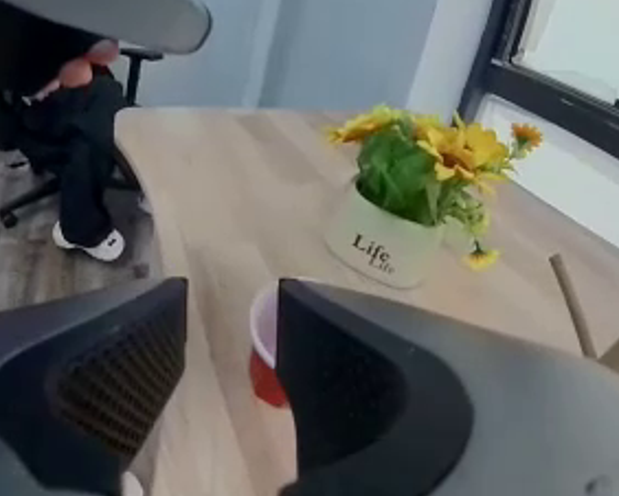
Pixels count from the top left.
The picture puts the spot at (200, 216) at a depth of 373 mm.
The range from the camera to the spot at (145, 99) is 1451 mm.
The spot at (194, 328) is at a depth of 278 mm.
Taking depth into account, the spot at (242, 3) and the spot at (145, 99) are 733 mm apart.
